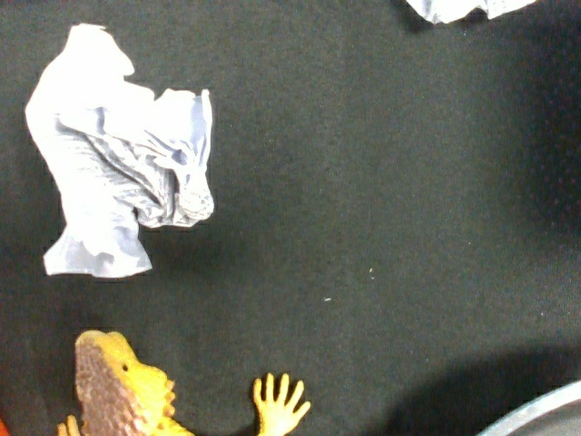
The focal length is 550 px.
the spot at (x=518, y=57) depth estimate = 227 millimetres
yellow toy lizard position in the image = (x=119, y=386)
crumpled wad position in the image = (x=119, y=173)
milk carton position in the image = no milk carton visible
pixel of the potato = not in this picture
